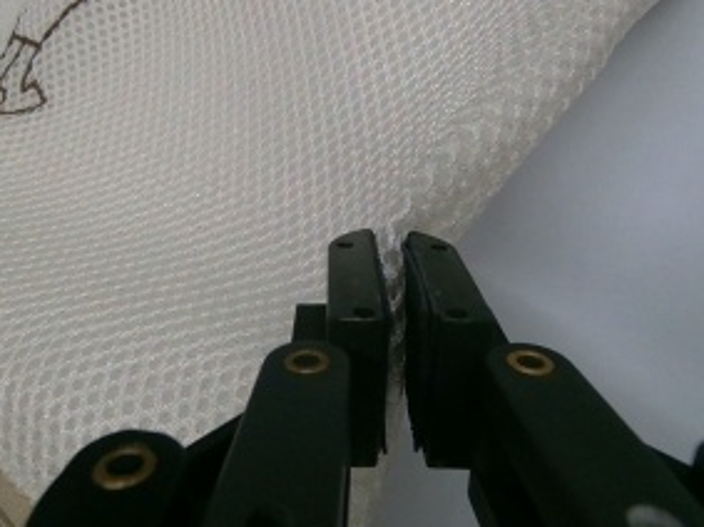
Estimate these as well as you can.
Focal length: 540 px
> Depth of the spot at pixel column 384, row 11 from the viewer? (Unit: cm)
Approx. 15.5 centimetres.
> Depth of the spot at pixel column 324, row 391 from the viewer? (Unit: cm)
Approx. 6.5 centimetres.
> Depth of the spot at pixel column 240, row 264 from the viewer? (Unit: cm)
Approx. 13.5 centimetres.
